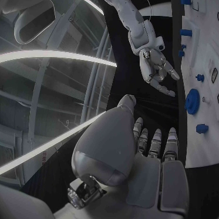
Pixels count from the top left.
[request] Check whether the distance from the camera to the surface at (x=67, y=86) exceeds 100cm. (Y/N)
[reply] Y
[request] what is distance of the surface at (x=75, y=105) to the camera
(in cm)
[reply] about 241cm
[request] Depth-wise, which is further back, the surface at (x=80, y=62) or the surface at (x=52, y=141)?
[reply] the surface at (x=80, y=62)
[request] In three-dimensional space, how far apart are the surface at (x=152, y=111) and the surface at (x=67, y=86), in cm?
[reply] about 231cm
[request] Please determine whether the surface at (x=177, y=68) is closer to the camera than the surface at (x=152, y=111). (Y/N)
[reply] Y
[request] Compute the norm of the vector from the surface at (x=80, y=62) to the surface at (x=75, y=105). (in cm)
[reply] about 113cm
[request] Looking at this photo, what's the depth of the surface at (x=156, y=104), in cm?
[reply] about 99cm
